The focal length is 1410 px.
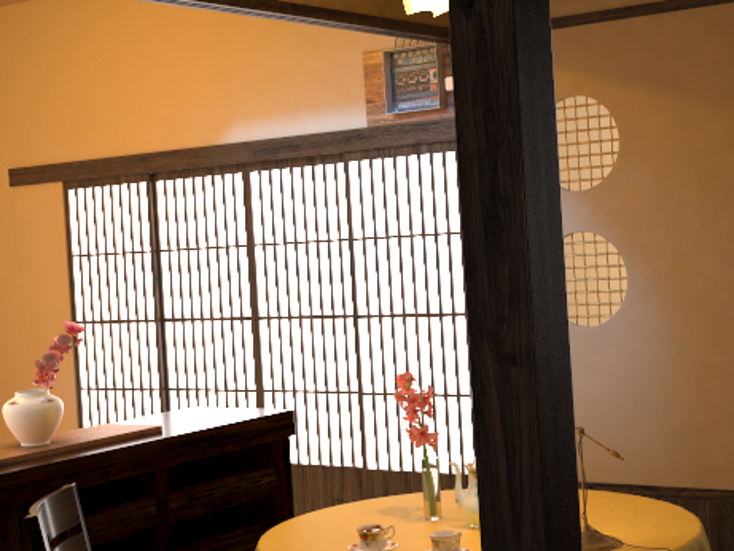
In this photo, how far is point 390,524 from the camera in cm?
435

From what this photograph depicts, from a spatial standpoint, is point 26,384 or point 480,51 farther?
point 26,384

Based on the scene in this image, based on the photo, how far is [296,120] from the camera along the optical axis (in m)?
7.06

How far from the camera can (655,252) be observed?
600cm

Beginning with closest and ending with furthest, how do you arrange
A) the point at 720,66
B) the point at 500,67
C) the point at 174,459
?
the point at 500,67, the point at 174,459, the point at 720,66

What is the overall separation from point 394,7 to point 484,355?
13.6 ft

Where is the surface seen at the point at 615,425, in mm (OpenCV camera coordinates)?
(1080, 654, 6157)

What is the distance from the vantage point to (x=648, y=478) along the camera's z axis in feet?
20.0

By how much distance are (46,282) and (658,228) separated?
3794 millimetres

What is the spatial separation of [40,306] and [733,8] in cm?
439

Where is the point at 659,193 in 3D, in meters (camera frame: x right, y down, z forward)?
(1.24, -0.35, 5.97)

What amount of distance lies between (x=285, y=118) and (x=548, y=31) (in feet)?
16.9

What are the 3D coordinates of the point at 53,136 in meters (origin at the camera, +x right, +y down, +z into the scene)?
(-1.80, -0.80, 8.08)

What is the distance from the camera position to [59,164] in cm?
804

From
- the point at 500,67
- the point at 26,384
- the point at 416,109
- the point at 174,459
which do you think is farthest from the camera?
the point at 26,384

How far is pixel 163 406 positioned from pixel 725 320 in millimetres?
3244

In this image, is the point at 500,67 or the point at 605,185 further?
the point at 605,185

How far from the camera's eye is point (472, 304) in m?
2.00

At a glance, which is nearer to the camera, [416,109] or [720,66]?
[720,66]

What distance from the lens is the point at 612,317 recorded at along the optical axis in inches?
242

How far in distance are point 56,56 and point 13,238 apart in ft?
3.66

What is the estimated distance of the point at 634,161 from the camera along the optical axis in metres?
6.03

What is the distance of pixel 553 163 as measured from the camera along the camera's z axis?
6.61ft
